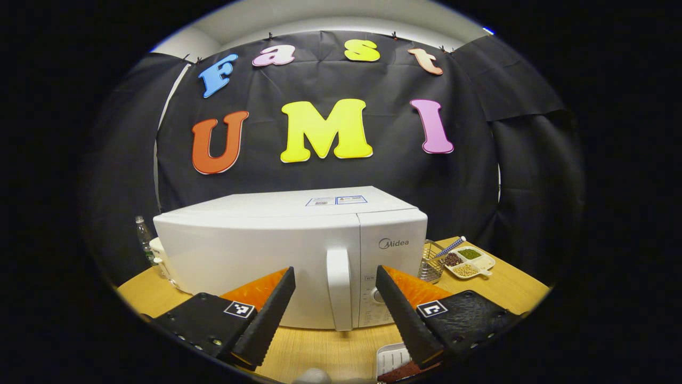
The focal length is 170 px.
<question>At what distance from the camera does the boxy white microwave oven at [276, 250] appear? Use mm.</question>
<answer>155mm</answer>
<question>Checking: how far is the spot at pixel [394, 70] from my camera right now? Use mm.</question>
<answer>592mm</answer>
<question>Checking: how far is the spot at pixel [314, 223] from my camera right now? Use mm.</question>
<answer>155mm</answer>
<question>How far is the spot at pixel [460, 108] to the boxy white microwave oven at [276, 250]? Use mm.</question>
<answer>928mm</answer>
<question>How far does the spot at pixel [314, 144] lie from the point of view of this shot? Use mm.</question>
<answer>610mm</answer>
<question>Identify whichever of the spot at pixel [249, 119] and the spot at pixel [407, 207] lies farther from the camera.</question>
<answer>The spot at pixel [249, 119]</answer>
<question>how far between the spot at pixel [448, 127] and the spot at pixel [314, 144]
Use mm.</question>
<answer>590mm</answer>
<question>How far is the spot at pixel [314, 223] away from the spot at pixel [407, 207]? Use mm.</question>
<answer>107mm</answer>
